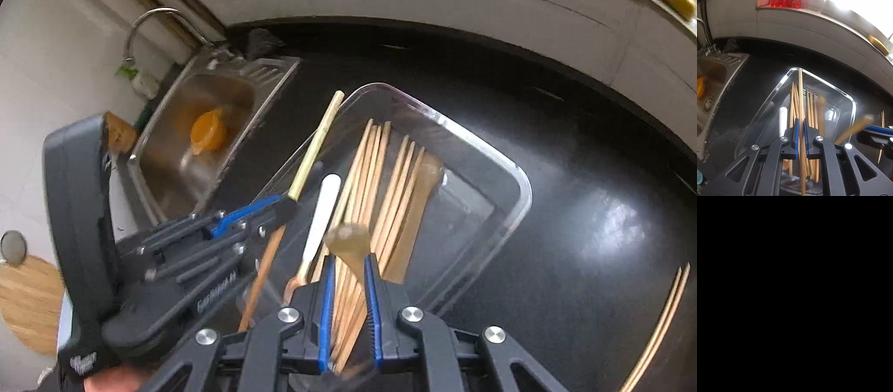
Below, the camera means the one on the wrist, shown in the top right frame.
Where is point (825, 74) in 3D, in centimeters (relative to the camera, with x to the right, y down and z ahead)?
(11.0, -8.4, 31.3)

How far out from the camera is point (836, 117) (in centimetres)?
24.3

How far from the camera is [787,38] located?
0.282 m

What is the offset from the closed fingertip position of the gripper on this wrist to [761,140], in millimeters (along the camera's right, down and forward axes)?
(-82, 62, 53)

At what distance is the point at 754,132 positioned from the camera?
0.599 feet

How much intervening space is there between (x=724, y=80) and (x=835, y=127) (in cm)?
36.5

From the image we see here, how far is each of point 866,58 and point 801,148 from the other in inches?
14.40

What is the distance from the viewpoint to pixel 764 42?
0.973 ft

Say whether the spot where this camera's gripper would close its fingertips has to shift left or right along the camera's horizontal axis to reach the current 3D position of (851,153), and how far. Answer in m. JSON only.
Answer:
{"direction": "right", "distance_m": 0.037}

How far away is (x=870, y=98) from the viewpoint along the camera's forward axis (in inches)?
12.46

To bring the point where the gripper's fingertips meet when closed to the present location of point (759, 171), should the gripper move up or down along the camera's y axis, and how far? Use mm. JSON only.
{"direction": "down", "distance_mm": 23}

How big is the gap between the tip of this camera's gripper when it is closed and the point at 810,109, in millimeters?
104

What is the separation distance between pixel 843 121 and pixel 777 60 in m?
0.287

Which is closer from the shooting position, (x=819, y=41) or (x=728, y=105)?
(x=728, y=105)

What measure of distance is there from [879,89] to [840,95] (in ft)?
1.058

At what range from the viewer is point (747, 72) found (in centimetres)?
25.9

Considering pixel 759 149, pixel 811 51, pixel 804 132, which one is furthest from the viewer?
pixel 811 51

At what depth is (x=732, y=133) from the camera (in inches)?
6.92

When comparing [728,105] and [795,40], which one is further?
[795,40]

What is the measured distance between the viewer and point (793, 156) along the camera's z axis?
65 millimetres

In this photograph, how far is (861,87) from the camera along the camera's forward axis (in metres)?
0.329

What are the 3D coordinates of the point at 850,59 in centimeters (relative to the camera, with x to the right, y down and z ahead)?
(20.9, -14.7, 28.5)

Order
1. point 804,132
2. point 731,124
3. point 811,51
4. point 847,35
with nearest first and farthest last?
point 804,132
point 731,124
point 847,35
point 811,51

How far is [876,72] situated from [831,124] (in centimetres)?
32.0

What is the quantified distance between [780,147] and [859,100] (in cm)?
34.6

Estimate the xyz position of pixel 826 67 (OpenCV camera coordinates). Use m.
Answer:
(0.124, -0.121, 0.333)
